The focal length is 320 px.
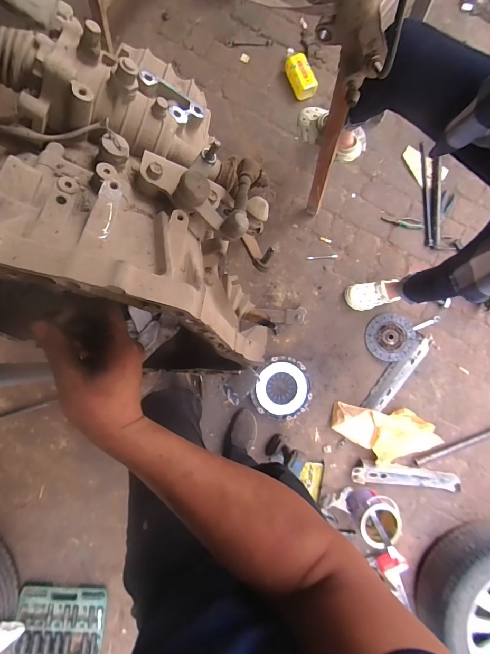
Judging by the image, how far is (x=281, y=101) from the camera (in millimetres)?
1355

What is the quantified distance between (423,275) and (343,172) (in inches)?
24.22

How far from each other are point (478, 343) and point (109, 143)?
160.5 cm

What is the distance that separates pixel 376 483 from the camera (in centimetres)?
135.8

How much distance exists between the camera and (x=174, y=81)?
431 millimetres

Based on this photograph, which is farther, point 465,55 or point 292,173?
point 292,173

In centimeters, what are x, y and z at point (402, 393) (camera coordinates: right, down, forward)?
(66.7, 28.3, 137.4)

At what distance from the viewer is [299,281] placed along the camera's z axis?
137.2 cm

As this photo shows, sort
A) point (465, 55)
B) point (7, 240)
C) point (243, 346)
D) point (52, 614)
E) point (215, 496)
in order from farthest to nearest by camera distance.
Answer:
1. point (52, 614)
2. point (465, 55)
3. point (243, 346)
4. point (215, 496)
5. point (7, 240)

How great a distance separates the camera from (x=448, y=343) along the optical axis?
4.581 ft

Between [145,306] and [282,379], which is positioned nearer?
[145,306]

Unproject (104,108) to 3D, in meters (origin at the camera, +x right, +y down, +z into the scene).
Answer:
(-0.140, -0.218, 0.323)

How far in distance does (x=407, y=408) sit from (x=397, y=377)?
5.67 inches

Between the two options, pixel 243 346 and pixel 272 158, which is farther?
pixel 272 158

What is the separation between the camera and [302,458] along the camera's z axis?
1.11 meters

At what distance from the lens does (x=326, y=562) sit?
0.30 metres

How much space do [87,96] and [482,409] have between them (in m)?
1.76

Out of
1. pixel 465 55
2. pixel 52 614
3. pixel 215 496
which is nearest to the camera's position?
pixel 215 496

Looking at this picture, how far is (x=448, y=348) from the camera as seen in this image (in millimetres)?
1401

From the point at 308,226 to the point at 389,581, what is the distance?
4.988ft

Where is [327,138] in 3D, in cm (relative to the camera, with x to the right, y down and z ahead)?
(24.8, -56.8, 97.4)

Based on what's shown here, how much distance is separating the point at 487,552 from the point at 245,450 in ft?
3.53

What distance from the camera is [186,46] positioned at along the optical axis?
135.2cm
